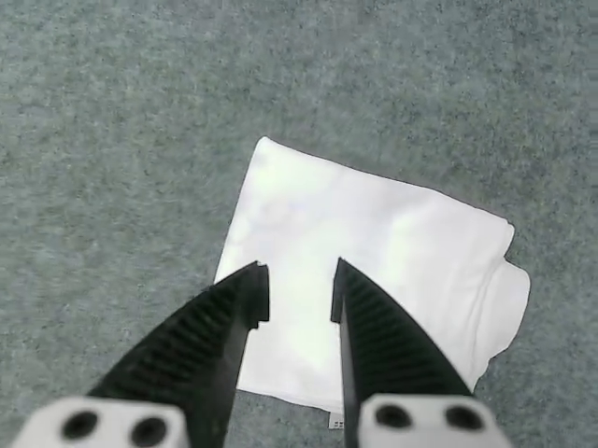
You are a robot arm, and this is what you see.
How far does the white shirt at (x=401, y=242) lie from the point of view of this shot?
1: 10 inches
2: 2 inches
3: 5 inches
1
Estimate the distance from the camera to the spot at (x=135, y=100).
1: 10 inches
2: 20 inches
1
How much extra depth does the spot at (x=34, y=57) have over the spot at (x=456, y=379)?
1: 7 inches
2: 14 inches
3: 3 inches
1
Check: the spot at (x=123, y=383) nearer than 2 inches to camera?
1: No
2: Yes
1
How far back from the lens is the spot at (x=497, y=325)?
1: 14 inches
2: 10 inches
2
